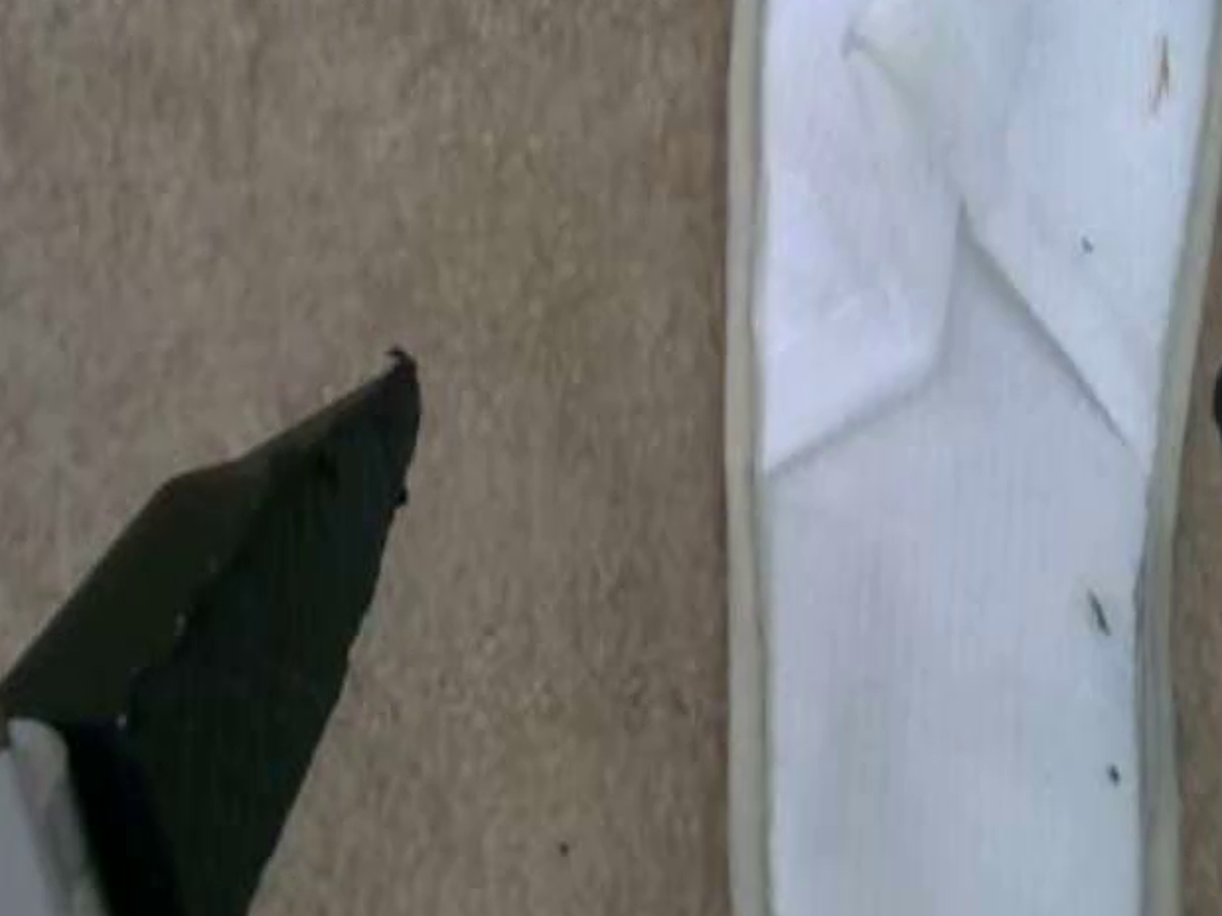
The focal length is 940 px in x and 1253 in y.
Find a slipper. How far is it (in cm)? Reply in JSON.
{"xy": [980, 342], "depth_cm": 17.6}
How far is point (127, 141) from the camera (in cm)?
19.9
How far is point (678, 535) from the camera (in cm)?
19.1
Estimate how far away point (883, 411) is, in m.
0.174
